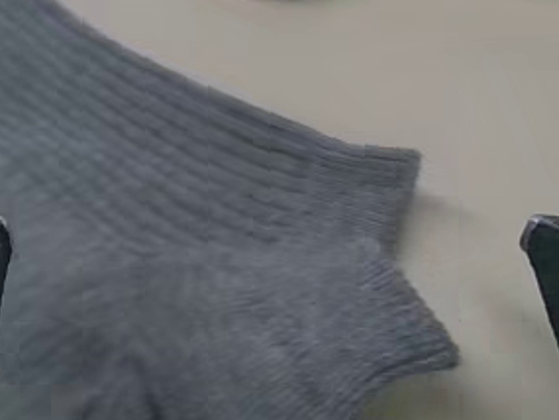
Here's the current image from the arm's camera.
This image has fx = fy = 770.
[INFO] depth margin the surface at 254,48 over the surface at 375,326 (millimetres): 52
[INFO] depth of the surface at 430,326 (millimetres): 124
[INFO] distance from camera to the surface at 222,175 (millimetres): 147
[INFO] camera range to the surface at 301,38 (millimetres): 175
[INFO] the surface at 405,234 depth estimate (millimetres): 144
